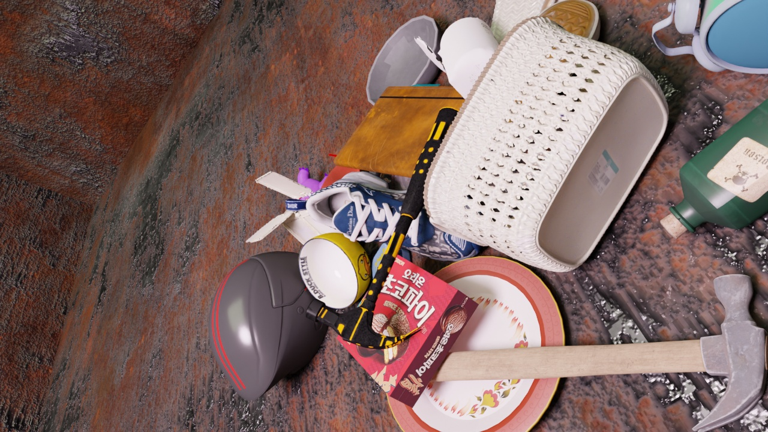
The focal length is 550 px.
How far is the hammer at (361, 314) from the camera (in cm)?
64.5
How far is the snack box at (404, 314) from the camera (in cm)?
65.4
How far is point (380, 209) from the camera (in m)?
0.67
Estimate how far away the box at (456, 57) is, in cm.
76.1
